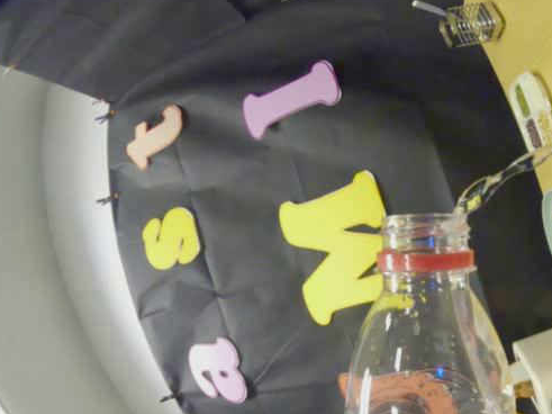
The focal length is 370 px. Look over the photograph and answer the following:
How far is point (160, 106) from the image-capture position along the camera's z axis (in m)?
1.311

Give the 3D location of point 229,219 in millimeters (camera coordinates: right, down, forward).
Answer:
(-138, 38, 1089)

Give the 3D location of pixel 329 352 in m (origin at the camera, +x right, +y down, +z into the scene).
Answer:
(0.123, 0.431, 0.888)

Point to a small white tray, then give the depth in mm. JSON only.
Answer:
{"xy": [534, 110], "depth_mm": 472}

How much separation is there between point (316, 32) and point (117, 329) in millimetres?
1437

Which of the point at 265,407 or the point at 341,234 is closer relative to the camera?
the point at 341,234

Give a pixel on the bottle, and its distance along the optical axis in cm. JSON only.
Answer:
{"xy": [431, 398], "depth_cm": 8.1}

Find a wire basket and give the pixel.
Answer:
(470, 24)

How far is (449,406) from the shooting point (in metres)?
0.078

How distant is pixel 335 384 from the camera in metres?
0.875

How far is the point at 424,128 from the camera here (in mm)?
801

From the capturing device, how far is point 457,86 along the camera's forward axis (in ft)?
2.541

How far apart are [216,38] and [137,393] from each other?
1600 millimetres

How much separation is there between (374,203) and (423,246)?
0.771 metres

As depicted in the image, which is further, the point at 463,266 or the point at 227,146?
the point at 227,146

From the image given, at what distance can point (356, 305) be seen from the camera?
0.852 metres

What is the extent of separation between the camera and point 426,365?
0.085 m

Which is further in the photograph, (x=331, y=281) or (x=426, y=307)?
(x=331, y=281)

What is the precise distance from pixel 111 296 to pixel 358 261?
1.123 metres

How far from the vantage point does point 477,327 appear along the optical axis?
0.289 ft
